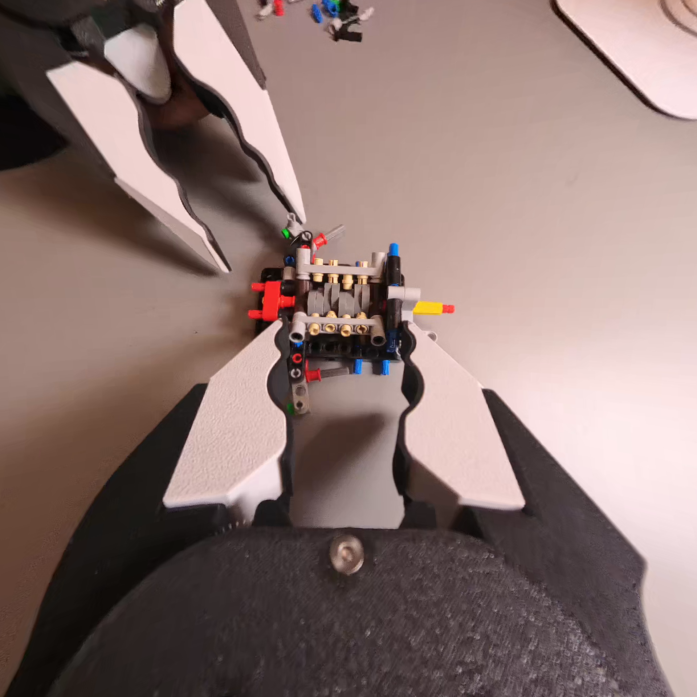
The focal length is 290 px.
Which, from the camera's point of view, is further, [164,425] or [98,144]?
[98,144]

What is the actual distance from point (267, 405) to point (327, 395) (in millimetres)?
88

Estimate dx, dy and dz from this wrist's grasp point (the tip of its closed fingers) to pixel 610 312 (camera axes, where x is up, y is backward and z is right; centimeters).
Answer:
(0.8, -3.0, 16.4)

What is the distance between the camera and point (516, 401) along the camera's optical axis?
169 millimetres

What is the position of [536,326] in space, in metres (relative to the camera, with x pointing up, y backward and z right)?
(0.014, -0.181, 0.116)

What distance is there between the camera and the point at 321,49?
0.798 ft

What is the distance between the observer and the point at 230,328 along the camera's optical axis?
7.17 inches

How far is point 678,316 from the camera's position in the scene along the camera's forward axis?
182 mm

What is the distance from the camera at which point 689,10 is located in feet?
0.780

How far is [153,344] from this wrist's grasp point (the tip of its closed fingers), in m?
0.123

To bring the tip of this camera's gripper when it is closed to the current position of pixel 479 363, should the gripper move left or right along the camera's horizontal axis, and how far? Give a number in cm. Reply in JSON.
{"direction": "right", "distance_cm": 7.8}

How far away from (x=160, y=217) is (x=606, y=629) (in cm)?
20.9

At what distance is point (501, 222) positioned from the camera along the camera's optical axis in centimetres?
20.0

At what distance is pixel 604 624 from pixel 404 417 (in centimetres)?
4.9

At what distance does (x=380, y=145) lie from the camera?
21.8 centimetres

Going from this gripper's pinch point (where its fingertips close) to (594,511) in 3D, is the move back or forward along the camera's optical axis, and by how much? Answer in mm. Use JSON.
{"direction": "back", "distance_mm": 93}

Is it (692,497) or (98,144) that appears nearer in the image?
(98,144)

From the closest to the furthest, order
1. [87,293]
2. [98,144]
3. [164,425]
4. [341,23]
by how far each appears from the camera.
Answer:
[164,425]
[98,144]
[87,293]
[341,23]

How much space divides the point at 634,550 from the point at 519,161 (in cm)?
24.8

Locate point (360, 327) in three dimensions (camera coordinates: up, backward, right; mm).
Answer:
(11, -151, 6)

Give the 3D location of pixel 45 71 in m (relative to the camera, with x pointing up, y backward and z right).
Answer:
(0.116, -0.122, -0.126)

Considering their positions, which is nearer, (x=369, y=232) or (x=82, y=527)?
(x=82, y=527)

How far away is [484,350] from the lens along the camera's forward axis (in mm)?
177

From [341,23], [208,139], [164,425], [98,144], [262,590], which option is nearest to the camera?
[262,590]

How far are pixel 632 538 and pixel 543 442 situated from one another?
0.198ft

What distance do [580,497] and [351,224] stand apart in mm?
187

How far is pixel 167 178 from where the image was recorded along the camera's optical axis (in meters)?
0.146
